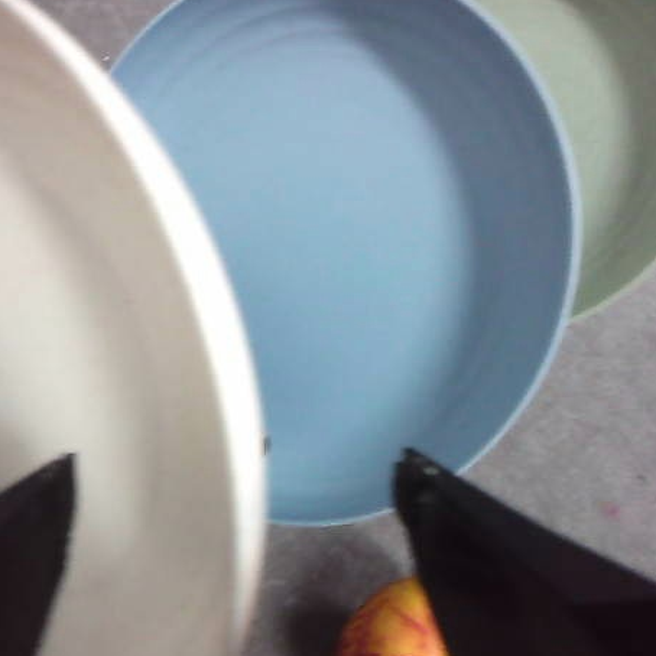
Sliding the plate at pixel (363, 140) over to the apple at pixel (392, 646) would move it in the image in this vertical direction: down.
Looking at the plate at pixel (363, 140), you'd find the gripper off to the left in this shot.
To come in line with the gripper, the apple at pixel (392, 646) has to travel across the image to the left.
